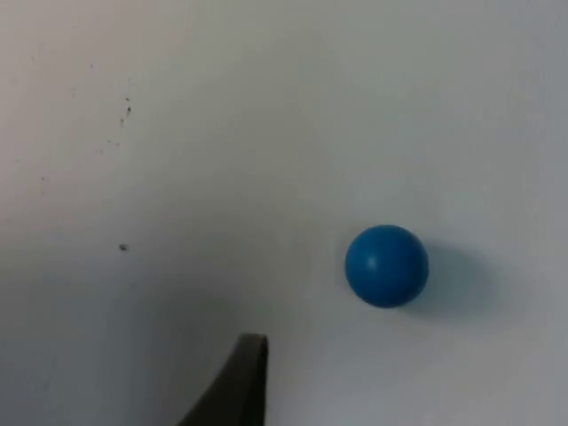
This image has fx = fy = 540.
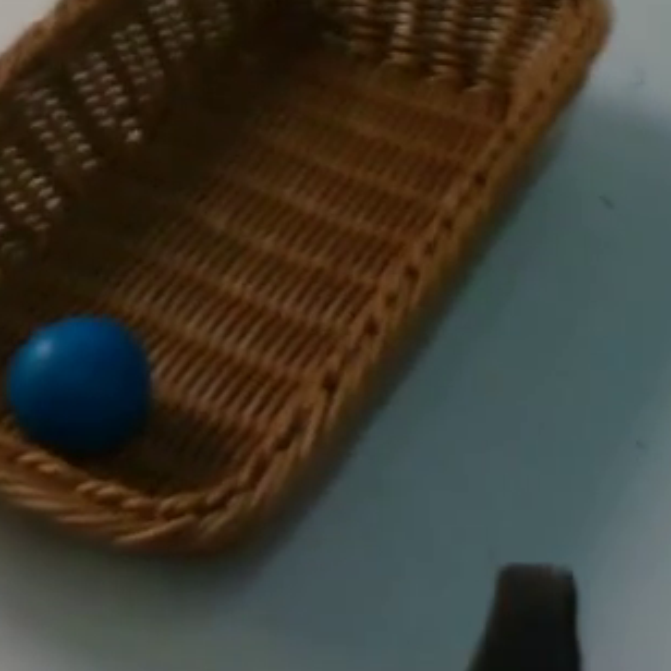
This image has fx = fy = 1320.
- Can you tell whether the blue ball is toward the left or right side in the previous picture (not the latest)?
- right
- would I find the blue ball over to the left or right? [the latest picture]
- left
